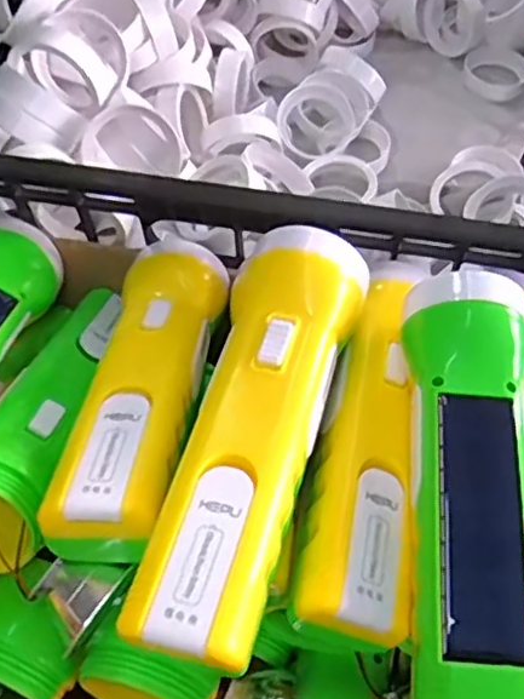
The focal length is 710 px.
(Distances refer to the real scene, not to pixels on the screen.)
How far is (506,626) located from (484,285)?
0.421ft

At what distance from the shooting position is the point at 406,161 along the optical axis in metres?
0.51

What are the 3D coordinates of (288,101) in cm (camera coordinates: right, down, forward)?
(2.0, -17.3, 49.5)

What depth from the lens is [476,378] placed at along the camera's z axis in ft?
0.85

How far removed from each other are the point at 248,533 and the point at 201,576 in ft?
0.07

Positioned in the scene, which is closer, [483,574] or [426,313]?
[483,574]

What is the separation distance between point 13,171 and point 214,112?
0.585ft

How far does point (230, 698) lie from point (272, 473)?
10.8 cm

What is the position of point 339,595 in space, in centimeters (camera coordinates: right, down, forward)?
(2.6, 8.2, 23.7)

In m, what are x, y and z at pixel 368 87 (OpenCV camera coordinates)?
(0.078, -0.188, 0.505)

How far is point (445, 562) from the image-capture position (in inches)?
9.04

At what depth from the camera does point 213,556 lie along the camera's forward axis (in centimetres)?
22.5

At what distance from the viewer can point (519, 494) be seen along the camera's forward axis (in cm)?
24.0

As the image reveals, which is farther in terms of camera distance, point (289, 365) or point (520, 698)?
point (289, 365)

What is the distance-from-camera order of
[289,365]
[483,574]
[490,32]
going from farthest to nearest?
[490,32] > [289,365] > [483,574]

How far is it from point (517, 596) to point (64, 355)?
0.24 metres

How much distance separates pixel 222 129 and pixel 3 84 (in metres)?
0.12

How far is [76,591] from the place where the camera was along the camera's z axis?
0.27 meters

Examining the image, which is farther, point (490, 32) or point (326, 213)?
point (490, 32)

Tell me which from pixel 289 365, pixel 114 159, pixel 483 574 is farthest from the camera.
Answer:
pixel 114 159

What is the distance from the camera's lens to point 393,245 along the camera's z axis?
0.34 meters

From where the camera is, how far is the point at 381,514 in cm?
26.0

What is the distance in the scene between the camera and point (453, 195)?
47.6 centimetres
